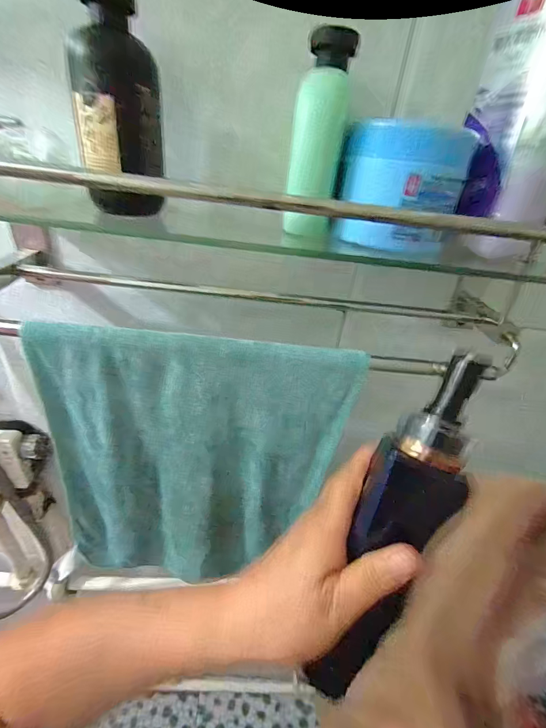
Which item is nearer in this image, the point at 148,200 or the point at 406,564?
the point at 406,564

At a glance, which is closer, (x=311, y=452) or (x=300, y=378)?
(x=300, y=378)

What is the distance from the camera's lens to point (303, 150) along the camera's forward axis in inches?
10.33

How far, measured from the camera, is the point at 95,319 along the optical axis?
16.94 inches

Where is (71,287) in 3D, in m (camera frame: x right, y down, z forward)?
(-0.244, -0.092, 0.401)

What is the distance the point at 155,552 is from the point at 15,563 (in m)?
0.363

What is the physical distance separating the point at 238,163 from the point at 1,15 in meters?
0.230

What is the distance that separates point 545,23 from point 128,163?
31.9cm

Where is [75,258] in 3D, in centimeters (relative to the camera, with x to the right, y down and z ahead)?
(-22.7, -12.1, 38.0)

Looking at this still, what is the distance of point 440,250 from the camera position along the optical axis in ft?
0.985

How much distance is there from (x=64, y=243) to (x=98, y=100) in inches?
7.07

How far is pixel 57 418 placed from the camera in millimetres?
352

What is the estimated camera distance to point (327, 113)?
0.253 meters

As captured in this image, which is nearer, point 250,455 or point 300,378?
point 300,378

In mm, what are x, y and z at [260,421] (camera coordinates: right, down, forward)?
(-14, 61, 351)

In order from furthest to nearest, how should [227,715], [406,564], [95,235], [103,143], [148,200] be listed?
[227,715] > [95,235] > [148,200] > [103,143] > [406,564]

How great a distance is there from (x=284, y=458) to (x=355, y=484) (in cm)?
17.5

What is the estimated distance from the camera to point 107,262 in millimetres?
387

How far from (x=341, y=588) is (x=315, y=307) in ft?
1.007

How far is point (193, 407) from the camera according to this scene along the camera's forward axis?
33.9 centimetres

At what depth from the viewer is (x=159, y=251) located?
1.211ft

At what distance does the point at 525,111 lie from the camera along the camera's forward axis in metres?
0.248

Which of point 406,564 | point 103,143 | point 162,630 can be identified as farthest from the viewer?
point 103,143
